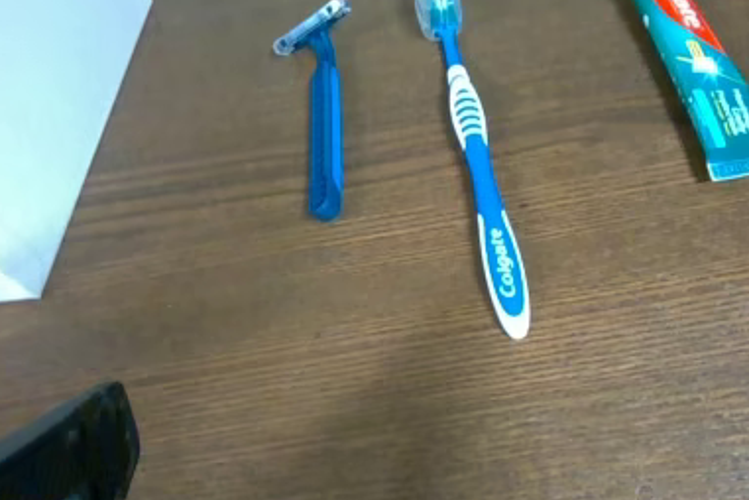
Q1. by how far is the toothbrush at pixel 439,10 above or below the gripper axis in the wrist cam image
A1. 0.8 inches up

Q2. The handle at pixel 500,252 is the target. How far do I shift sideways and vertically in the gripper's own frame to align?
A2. 0.8 inches right, 1.9 inches down

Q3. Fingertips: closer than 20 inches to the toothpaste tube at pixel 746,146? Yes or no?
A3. yes

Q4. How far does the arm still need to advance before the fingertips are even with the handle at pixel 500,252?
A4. 5.1 inches

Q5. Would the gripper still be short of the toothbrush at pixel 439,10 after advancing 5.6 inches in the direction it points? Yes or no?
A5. yes

